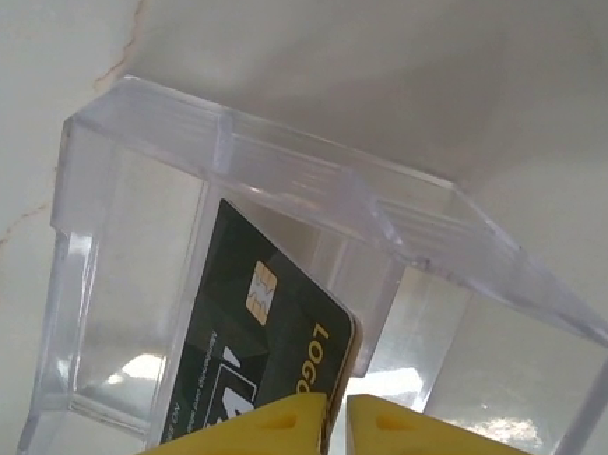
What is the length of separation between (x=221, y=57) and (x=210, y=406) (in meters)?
0.09

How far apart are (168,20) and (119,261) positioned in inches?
2.72

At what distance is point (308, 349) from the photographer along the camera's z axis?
100mm

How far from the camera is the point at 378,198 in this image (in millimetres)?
139

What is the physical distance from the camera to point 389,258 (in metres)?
0.14

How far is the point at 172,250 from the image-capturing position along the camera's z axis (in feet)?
0.52

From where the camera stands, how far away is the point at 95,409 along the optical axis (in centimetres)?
17.9

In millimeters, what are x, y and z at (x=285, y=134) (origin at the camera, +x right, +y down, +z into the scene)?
(-5, -24, 141)

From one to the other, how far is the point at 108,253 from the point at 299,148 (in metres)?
0.07

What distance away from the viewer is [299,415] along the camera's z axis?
0.08 metres

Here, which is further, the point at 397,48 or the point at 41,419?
the point at 41,419

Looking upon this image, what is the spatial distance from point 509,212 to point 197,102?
0.276 feet

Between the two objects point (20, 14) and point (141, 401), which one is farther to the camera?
point (141, 401)

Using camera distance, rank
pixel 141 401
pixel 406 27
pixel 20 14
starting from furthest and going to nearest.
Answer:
pixel 141 401 → pixel 20 14 → pixel 406 27

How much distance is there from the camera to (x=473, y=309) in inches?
5.57

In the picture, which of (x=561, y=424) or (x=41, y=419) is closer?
(x=561, y=424)

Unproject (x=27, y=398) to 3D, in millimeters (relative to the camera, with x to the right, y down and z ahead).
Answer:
(-91, 56, 184)

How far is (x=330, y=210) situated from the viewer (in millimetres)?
140

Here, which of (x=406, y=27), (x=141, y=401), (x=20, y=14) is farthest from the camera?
(x=141, y=401)

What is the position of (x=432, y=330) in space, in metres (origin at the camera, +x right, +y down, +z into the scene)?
(0.034, 0.027, 0.146)

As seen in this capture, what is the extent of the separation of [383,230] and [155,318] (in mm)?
73

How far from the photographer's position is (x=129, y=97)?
0.15 m

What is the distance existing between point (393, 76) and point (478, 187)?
0.112 feet
